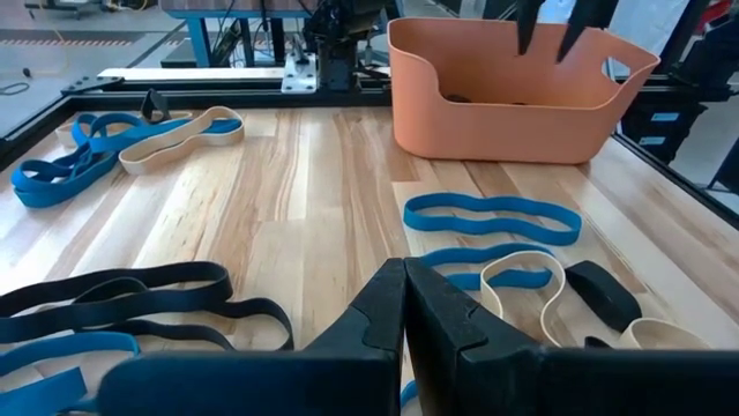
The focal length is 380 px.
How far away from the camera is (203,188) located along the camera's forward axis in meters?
0.38

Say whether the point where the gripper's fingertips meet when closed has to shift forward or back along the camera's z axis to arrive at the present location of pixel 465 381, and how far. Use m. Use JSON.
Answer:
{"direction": "back", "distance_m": 0.053}

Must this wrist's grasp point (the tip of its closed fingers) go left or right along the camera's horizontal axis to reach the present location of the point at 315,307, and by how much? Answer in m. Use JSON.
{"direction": "left", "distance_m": 0.050}

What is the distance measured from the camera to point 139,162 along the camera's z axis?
38.9 cm

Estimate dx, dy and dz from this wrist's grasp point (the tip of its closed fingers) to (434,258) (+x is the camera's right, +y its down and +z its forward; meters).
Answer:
(0.040, 0.018, 0.188)

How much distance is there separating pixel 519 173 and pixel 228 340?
336 mm

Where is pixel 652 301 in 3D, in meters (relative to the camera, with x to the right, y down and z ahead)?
(0.211, 0.068, 0.278)

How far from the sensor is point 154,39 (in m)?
3.91

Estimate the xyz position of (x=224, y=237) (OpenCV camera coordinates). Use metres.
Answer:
(-0.127, 0.023, 0.322)

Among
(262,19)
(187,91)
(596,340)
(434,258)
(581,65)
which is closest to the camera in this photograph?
(596,340)

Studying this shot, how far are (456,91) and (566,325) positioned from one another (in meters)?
0.38

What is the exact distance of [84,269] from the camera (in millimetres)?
287

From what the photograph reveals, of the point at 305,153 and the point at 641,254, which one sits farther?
the point at 305,153

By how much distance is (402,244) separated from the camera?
0.32m

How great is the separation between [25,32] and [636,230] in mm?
5717

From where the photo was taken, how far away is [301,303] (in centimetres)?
26.9

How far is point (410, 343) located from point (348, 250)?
224 mm

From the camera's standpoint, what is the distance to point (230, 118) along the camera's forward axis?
0.48 meters

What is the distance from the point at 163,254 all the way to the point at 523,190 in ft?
1.13

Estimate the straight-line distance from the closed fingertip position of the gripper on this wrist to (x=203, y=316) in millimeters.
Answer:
198

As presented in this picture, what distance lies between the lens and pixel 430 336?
2.95 inches

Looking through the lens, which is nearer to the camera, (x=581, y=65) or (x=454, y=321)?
(x=454, y=321)

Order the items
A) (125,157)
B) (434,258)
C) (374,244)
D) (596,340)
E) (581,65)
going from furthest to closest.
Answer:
(581,65) > (125,157) > (374,244) > (434,258) > (596,340)

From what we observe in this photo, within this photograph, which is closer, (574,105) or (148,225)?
(148,225)

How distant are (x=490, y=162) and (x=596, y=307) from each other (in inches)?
8.39

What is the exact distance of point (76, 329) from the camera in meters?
0.23

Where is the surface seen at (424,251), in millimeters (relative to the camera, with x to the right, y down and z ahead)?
(44, 34, 315)
